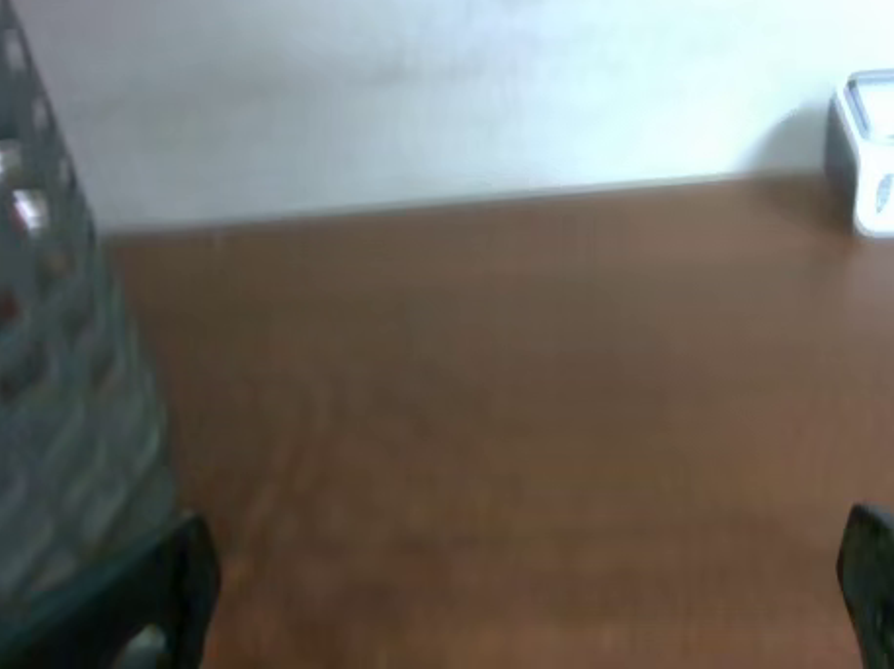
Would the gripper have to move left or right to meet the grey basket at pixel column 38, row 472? From the hand's current position, the grey basket at pixel column 38, row 472 is to the left.
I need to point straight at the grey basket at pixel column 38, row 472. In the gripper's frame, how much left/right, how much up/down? The in-plane displacement from the gripper axis to the grey basket at pixel column 38, row 472 amounts to 17.7 centimeters to the left and 7.6 centimeters down.
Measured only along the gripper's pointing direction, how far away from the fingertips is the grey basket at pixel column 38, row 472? In the gripper's forward direction, the gap from the tips to the grey basket at pixel column 38, row 472 measures 10.7 centimeters.
